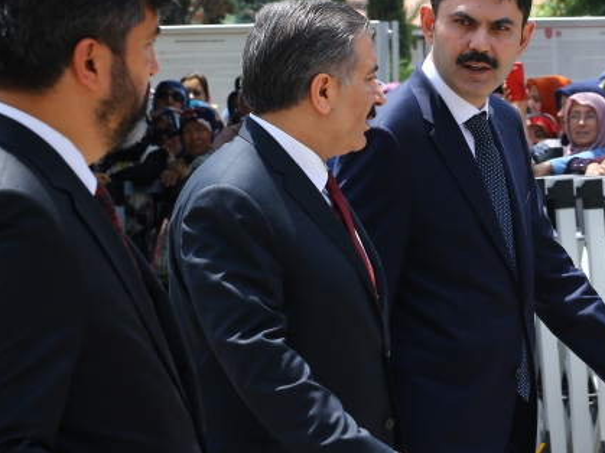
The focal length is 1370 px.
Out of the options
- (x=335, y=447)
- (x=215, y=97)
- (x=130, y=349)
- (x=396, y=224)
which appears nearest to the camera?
(x=130, y=349)

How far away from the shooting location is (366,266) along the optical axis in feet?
9.15

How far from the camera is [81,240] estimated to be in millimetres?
1753

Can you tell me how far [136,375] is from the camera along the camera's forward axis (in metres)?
1.79

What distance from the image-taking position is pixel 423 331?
11.1 ft

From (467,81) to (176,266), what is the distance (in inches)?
42.7

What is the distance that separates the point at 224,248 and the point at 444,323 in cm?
90

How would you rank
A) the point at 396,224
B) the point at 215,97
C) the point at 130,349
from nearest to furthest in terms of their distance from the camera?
1. the point at 130,349
2. the point at 396,224
3. the point at 215,97

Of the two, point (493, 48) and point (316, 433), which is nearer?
point (316, 433)

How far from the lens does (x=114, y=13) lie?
1813mm

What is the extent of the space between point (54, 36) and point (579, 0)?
36.6 metres

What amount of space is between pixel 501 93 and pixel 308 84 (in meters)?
6.43

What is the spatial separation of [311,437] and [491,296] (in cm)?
103

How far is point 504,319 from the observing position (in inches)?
135

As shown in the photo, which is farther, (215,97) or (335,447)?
(215,97)

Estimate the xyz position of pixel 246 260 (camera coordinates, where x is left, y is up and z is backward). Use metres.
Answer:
(0.11, -0.07, -2.64)

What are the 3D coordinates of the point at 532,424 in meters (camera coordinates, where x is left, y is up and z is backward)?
(-0.60, -0.52, -3.58)

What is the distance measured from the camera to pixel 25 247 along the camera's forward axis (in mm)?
1673

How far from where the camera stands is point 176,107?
11.2 metres

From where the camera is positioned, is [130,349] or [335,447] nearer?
[130,349]

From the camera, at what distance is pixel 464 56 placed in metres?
3.58

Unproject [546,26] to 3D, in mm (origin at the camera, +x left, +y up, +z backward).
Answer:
(-2115, 1734, -11755)

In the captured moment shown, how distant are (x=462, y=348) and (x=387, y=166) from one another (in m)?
0.49
